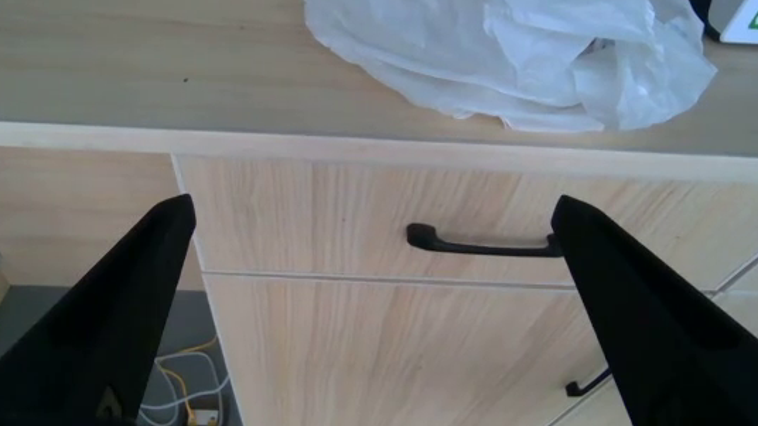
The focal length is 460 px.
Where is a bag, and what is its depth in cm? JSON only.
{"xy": [552, 47], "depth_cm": 23.5}
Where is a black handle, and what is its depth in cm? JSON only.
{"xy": [577, 391], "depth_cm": 55.8}
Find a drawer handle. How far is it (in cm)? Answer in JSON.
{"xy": [423, 239], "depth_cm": 35.2}
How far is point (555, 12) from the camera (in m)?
0.218
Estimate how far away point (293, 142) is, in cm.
29.6
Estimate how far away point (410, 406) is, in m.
0.626
